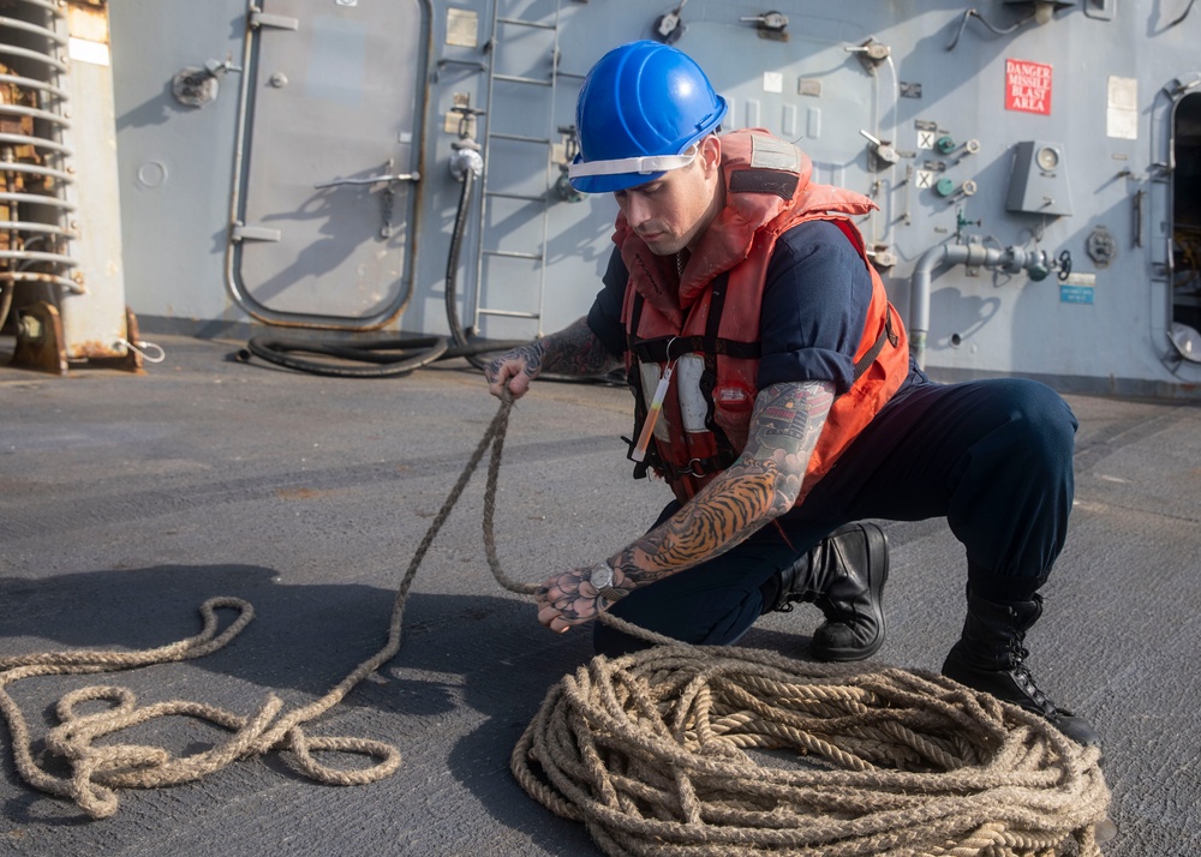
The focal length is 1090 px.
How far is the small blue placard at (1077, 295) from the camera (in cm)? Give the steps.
Endpoints: (1059, 293), (1094, 295)
Physical span ≈ 27.9 cm
Span in pixels = √((1094 − 1059)² + (295 − 293)²) = 35 px
Distance = focal length × physical span / span in pixels = 1090 × 27.9 / 35 = 868.9 cm
